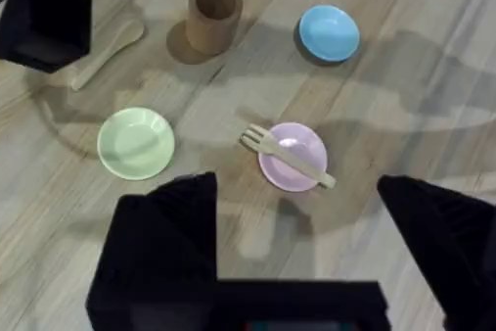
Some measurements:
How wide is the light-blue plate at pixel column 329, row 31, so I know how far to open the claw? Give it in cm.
9
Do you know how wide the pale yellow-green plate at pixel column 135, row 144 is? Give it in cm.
8
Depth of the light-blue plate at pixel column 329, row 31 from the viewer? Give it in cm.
45
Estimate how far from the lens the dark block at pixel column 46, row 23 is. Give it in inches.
8
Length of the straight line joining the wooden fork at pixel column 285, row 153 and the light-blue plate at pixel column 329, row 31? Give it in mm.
181
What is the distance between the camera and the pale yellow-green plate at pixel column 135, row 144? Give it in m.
0.38
